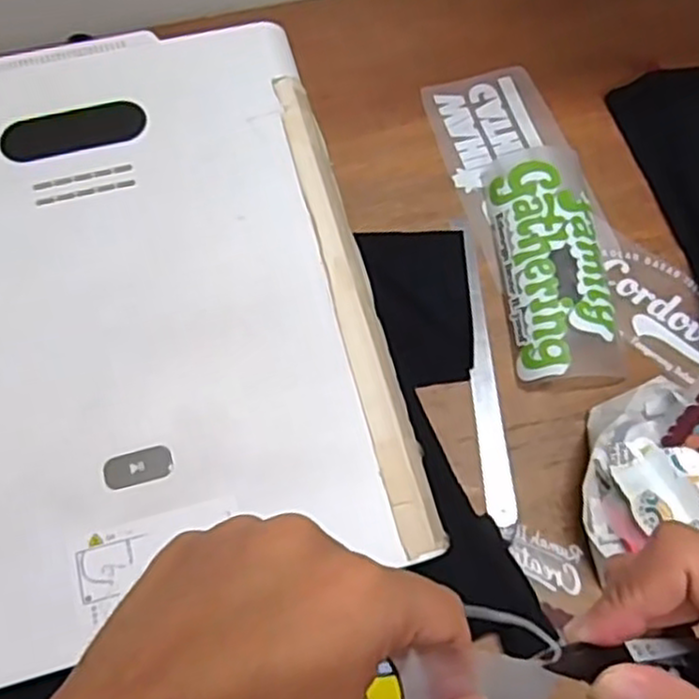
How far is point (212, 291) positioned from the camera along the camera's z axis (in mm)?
590

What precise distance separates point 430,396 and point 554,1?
0.593 m

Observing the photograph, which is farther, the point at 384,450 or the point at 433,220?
the point at 433,220

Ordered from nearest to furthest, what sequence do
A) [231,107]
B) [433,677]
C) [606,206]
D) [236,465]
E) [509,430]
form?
1. [433,677]
2. [236,465]
3. [231,107]
4. [509,430]
5. [606,206]

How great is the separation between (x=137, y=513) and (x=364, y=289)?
0.249 meters

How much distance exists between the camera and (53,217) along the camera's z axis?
0.610 metres

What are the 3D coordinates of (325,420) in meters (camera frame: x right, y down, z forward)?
(-0.019, 0.054, 0.558)

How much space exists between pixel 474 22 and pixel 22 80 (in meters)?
0.566

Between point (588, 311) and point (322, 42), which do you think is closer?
point (588, 311)

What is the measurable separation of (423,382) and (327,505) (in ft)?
0.793

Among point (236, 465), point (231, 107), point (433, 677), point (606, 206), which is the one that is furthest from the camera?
point (606, 206)

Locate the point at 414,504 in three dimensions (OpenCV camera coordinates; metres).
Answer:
(0.048, 0.114, 0.540)

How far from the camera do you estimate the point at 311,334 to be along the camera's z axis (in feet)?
1.900

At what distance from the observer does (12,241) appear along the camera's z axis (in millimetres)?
599

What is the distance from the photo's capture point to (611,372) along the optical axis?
2.430ft

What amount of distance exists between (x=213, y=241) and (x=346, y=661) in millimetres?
488

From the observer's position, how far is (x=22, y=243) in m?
0.600

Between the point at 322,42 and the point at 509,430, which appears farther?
the point at 322,42

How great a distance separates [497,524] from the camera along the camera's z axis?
0.698m

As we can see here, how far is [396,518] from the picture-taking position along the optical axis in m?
0.536

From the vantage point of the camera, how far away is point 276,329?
0.580 meters

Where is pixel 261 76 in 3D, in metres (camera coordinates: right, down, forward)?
(-0.079, -0.244, 0.655)

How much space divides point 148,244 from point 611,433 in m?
0.474
